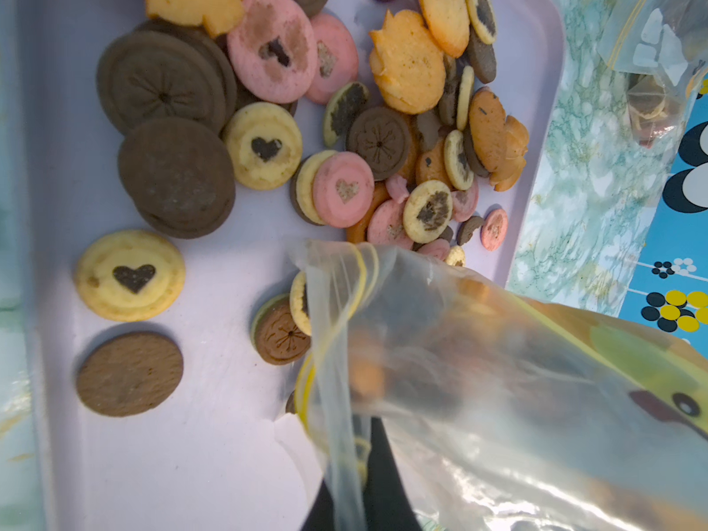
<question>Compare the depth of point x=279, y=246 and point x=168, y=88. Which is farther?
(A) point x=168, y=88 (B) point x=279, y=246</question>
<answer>(B) point x=279, y=246</answer>
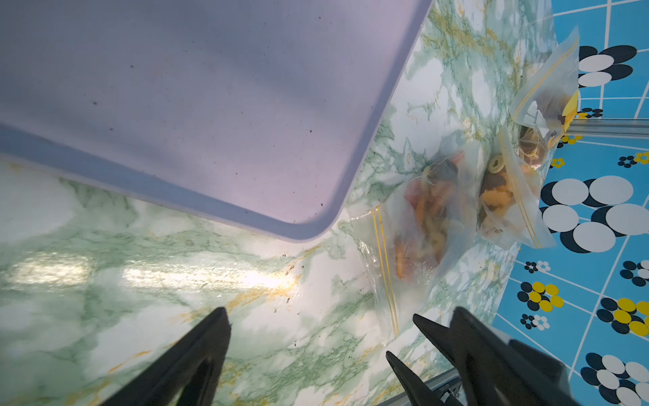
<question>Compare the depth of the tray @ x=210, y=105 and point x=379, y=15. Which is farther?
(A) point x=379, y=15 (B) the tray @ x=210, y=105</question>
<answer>(A) point x=379, y=15</answer>
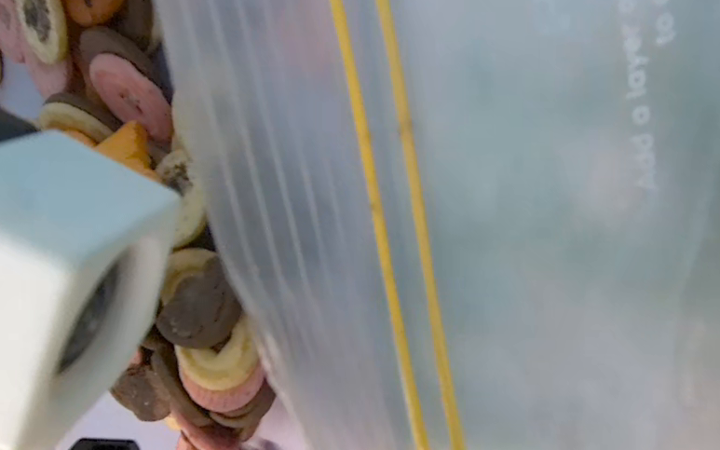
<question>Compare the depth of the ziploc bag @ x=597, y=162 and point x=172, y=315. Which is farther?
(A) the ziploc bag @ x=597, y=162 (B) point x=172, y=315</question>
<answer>(B) point x=172, y=315</answer>
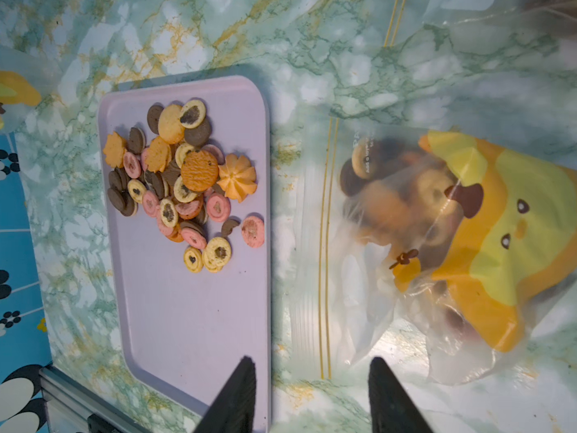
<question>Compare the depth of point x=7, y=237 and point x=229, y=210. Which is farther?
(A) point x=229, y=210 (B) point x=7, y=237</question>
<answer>(B) point x=7, y=237</answer>
